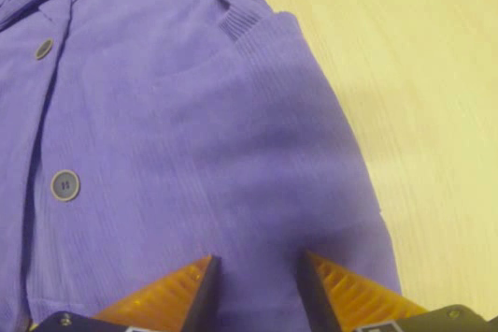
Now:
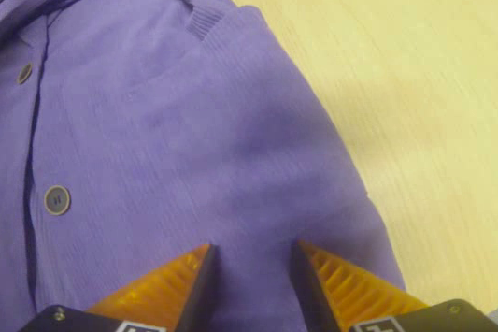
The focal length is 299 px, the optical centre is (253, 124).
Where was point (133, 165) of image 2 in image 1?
[150, 158]
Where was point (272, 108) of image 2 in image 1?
[299, 117]
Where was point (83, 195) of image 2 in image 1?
[94, 183]
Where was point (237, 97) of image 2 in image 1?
[266, 103]
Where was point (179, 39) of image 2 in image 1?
[211, 36]
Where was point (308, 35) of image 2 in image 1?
[338, 48]
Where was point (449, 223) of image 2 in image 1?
[447, 245]
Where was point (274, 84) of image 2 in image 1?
[304, 95]
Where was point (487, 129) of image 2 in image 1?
[492, 159]
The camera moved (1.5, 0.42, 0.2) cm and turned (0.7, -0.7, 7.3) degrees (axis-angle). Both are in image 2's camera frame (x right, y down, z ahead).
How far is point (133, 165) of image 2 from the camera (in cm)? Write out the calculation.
Match in image 1: (150, 158)
Lens distortion: too large to triangulate
Depth ≈ 15.0 cm
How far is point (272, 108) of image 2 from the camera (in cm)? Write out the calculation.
Match in image 1: (299, 117)
Lens distortion: small
Corrected for the turn = (299, 117) rotated by (-0.7, 0.7, -7.3) degrees = (302, 115)
Shift in x = 302 - 272 = 30 px
Pixels from centre = 302 - 253 = 49 px
Depth = (focal length · move right - pixels from centre · move ahead) / shift = (299 · 1.5 - 49 · 0.2) / 30 = (448.5 - 9.8) / 30 = 438.7 / 30 = 14.6 cm
